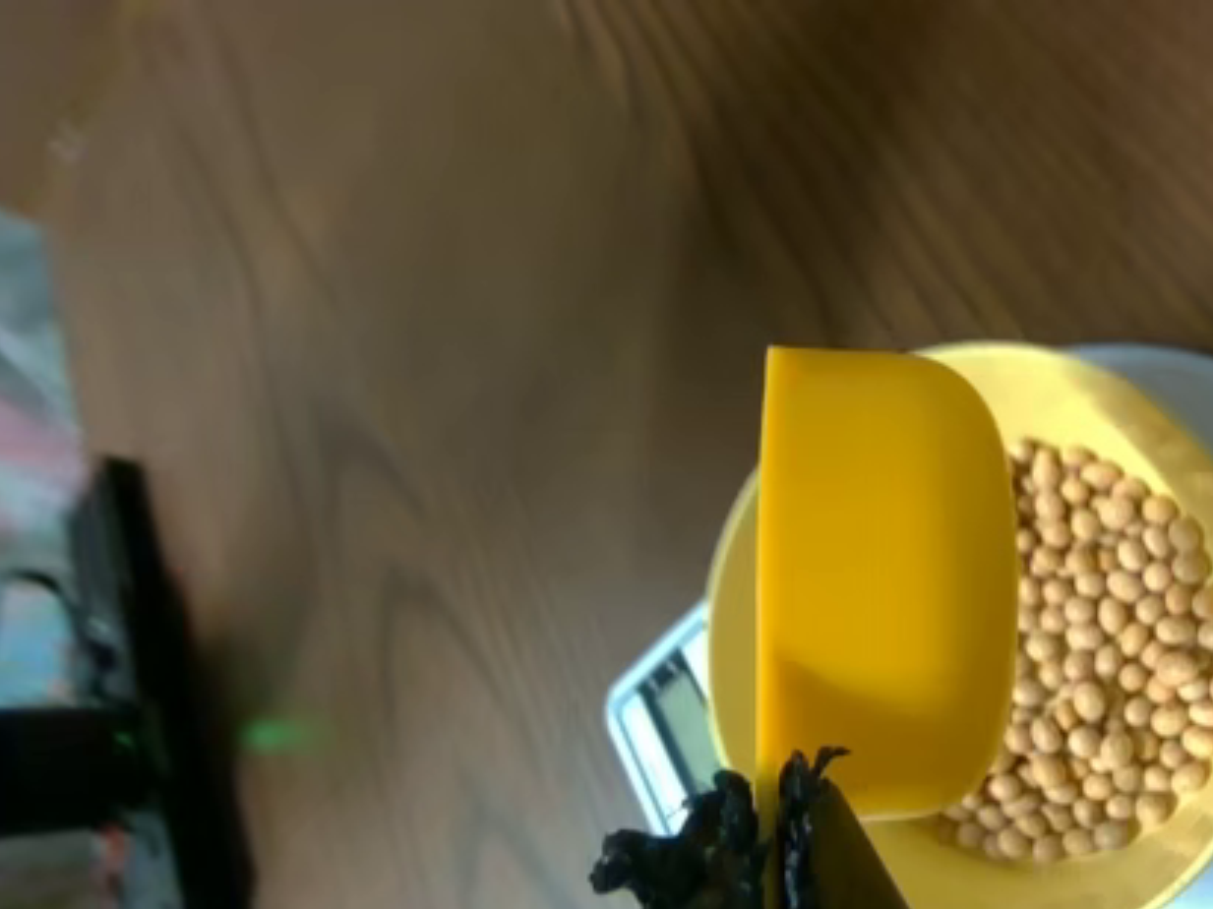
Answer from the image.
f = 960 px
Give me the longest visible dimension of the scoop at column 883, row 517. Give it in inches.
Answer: Roughly 2.3 inches
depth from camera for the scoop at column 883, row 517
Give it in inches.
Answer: Roughly 4.5 inches
